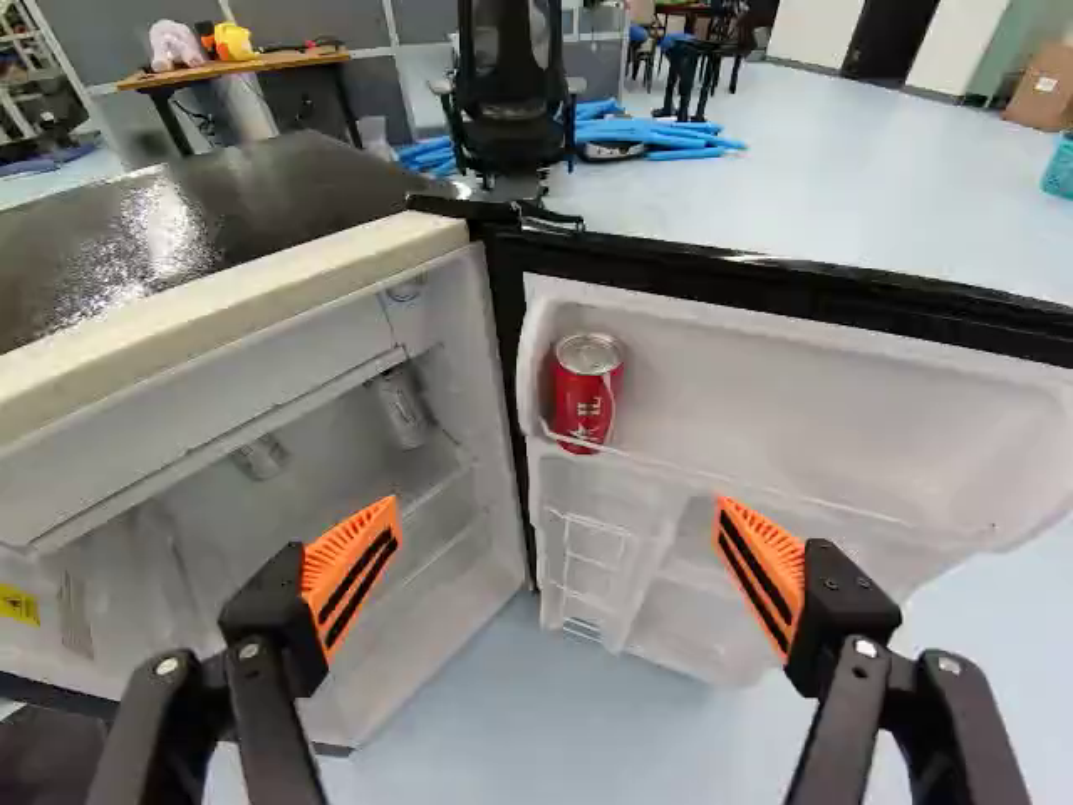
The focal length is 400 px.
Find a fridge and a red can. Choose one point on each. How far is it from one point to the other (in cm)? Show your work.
Fridge: at (186, 277), depth ≈ 25.5 cm
Red can: at (587, 391), depth ≈ 31.0 cm
Offset across the image ≈ 27.3 cm
Depth offset = 31.0 - 25.5 = 5.5 cm
Distance = sqrt(offset across the image^2 + depth offset^2) = sqrt(27.3^2 + 5.5^2) = 27.8 cm
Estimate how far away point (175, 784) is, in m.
0.085
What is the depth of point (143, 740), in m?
0.082
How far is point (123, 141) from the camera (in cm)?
221.0
